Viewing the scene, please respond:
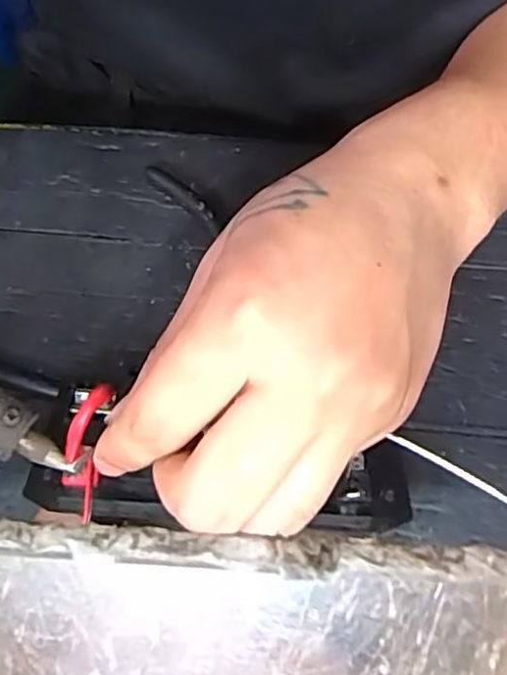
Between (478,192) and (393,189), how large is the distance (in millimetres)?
37

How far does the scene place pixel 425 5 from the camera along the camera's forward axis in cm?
27.9

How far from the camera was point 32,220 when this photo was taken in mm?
323

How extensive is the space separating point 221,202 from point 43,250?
0.304 ft

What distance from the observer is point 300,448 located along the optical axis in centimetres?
17.5

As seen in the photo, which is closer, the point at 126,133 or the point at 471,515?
the point at 471,515

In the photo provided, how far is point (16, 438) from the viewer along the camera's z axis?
0.772 feet

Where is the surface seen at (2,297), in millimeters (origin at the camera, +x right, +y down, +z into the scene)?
(-121, -21, 309)

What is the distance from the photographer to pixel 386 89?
0.334 m

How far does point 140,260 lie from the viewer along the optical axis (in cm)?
31.7

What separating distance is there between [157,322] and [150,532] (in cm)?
22.4

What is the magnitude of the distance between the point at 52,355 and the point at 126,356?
0.035 m

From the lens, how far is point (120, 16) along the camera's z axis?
0.332 meters

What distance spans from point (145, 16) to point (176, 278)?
0.482ft

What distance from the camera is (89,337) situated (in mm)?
303

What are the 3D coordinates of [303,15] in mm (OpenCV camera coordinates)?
(25, -161, 298)

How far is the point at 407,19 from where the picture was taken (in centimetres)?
28.8

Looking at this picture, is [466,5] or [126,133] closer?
[466,5]

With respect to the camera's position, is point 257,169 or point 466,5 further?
point 257,169

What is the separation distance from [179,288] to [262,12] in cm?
14.6

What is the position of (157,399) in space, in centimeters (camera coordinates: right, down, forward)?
(-2.6, 1.6, 18.1)
